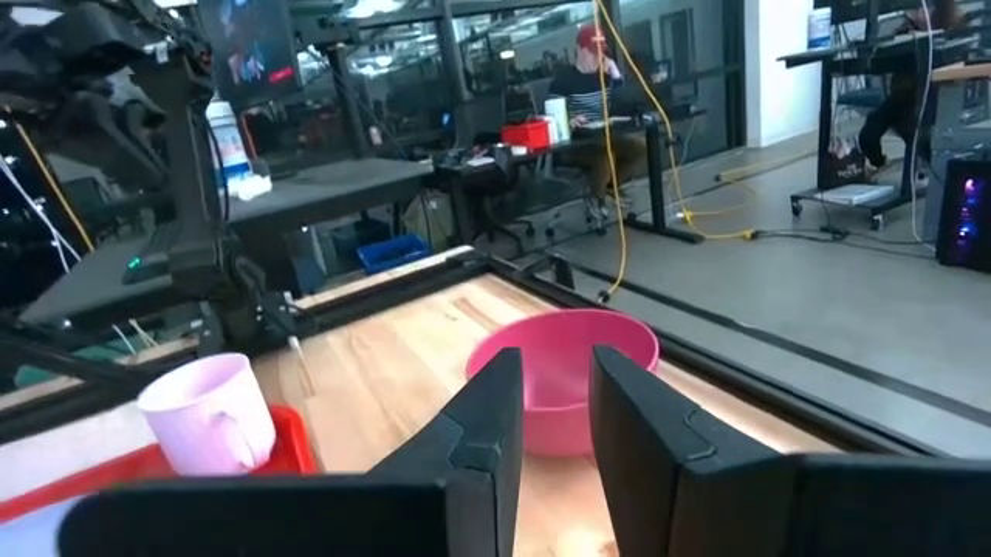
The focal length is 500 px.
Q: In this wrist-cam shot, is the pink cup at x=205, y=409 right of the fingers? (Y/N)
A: N
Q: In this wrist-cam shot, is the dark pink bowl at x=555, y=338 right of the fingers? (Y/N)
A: Y
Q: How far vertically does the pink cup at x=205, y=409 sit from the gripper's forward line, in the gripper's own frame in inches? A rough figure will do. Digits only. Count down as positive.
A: 7
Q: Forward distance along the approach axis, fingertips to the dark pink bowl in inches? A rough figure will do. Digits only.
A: 12
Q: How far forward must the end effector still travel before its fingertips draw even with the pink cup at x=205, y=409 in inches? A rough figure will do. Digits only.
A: 9
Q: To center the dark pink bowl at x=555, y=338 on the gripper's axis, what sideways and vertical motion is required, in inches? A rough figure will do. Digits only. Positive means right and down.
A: [1, 6]
